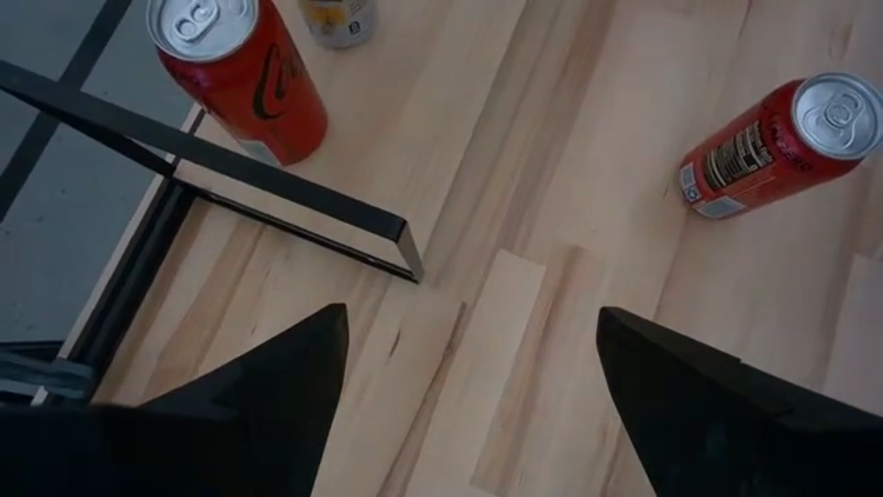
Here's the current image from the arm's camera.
To face the can near (231, 60) head-on, the arm should shift in its camera frame up.
The lateral correction needed for the can near (231, 60) is to the left.
In the gripper's forward direction, the gap from the tips to the can near (231, 60) measures 13.6 cm.
